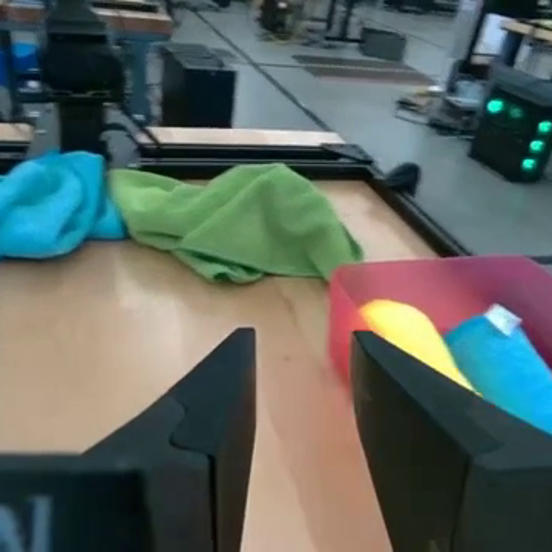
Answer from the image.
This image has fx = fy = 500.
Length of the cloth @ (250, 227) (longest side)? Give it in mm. 195 millimeters
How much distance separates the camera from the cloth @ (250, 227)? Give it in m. 0.447 meters
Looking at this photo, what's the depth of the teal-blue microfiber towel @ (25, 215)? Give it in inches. 17.3 inches
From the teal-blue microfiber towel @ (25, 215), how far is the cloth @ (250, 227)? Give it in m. 0.201 meters
